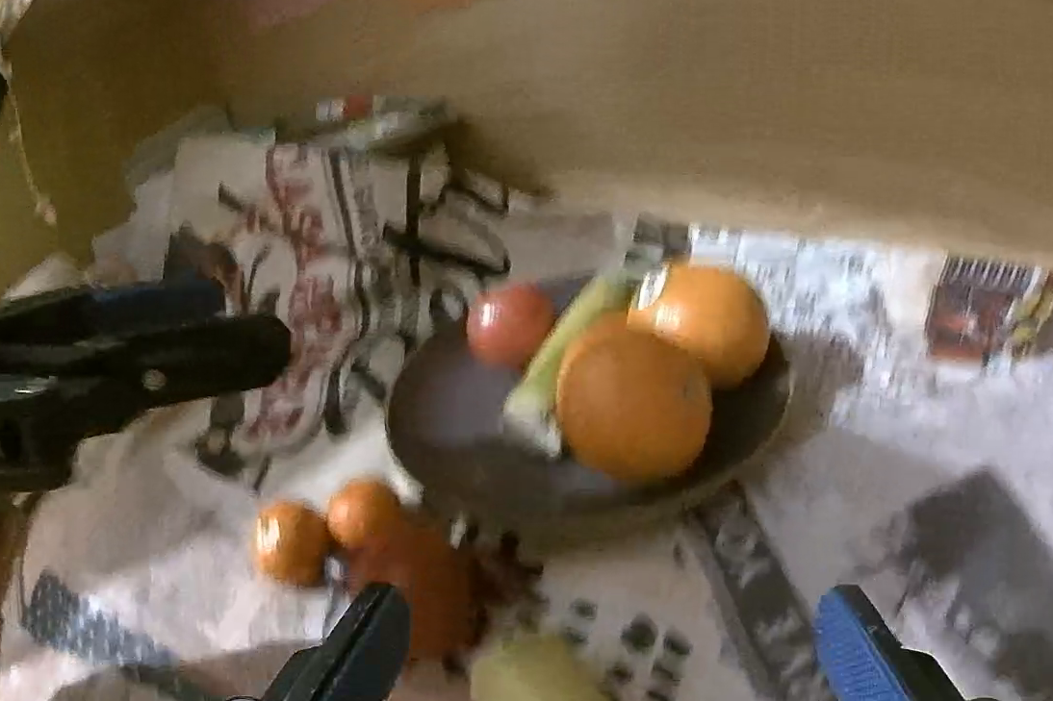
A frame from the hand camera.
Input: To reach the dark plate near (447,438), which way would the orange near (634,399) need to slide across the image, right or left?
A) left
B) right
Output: A) left
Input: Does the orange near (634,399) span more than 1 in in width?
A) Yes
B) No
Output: A) Yes
